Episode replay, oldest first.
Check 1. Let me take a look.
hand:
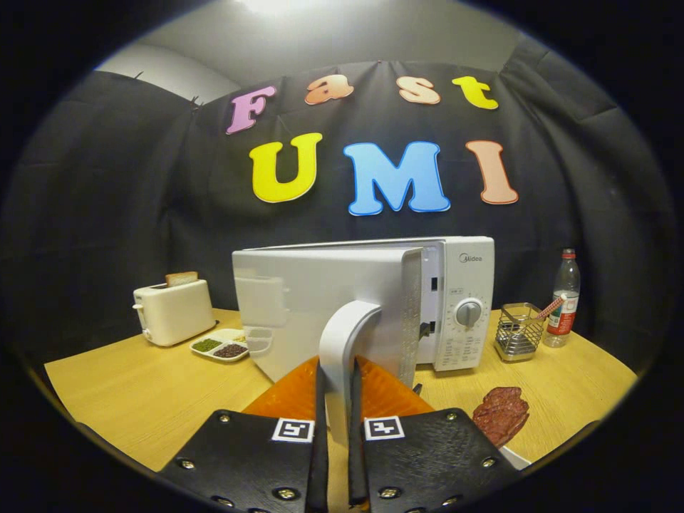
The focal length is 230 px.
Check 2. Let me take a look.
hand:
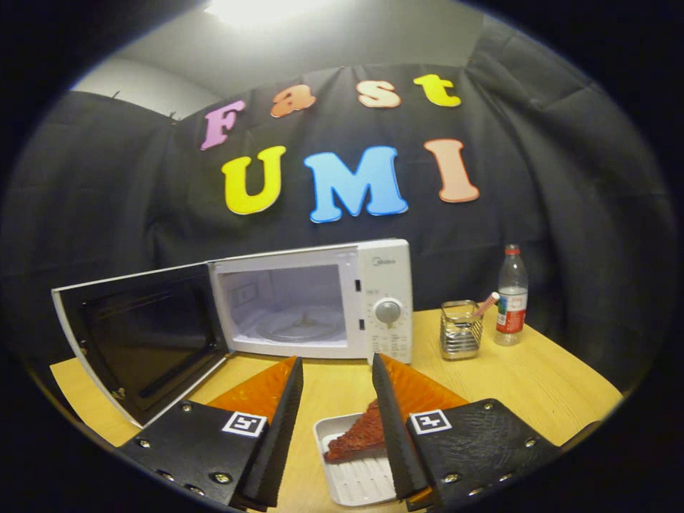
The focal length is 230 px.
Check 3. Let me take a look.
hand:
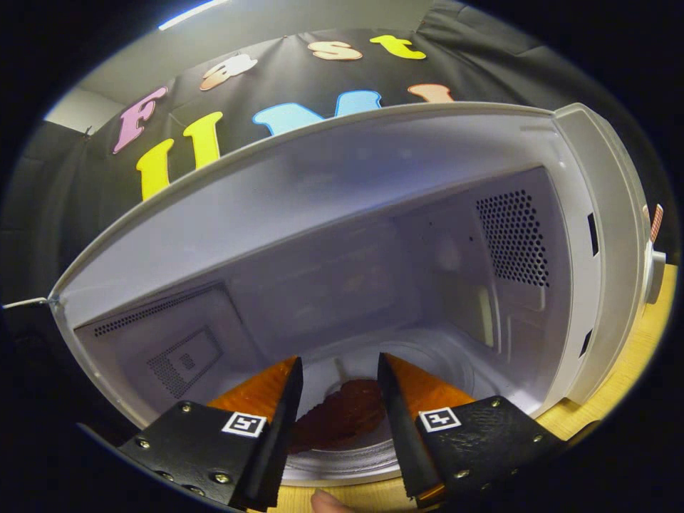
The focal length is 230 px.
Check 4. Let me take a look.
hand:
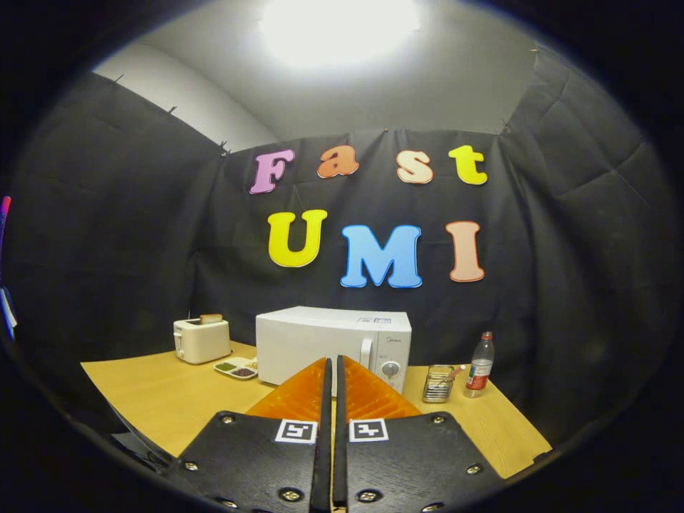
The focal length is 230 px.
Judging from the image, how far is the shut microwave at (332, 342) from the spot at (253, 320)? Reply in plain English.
The distance of the shut microwave at (332, 342) from the spot at (253, 320) is about 653 mm.
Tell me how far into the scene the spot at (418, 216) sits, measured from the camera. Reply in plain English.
Along the camera's viewing axis, the spot at (418, 216) is 971 mm out.
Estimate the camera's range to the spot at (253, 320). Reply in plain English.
From the viewpoint of this photo, the spot at (253, 320) is 1004 mm away.
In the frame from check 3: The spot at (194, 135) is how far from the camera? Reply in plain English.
Looking through the camera, the spot at (194, 135) is about 459 mm away.
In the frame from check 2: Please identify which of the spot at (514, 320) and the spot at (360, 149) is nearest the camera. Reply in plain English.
Comparing how far the spot at (514, 320) and the spot at (360, 149) are from the camera, the nearer is the spot at (514, 320).
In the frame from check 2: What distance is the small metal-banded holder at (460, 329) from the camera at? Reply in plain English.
Along the camera's viewing axis, the small metal-banded holder at (460, 329) is 336 mm out.
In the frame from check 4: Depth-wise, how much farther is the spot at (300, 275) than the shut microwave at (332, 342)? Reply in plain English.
From the camera, the spot at (300, 275) is more distant than the shut microwave at (332, 342) by 520 mm.
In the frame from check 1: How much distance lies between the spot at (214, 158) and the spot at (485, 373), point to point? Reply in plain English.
As the crow flies, the spot at (214, 158) to the spot at (485, 373) is 1230 mm.
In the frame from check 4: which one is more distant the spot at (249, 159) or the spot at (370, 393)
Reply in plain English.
Between the spot at (249, 159) and the spot at (370, 393), the greater distance from the camera belongs to the spot at (249, 159).
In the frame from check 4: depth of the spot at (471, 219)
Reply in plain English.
The estimated depth of the spot at (471, 219) from the camera is 915 mm.
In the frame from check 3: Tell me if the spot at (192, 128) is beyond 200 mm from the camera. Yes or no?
yes
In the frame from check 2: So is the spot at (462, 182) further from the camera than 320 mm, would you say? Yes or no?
yes
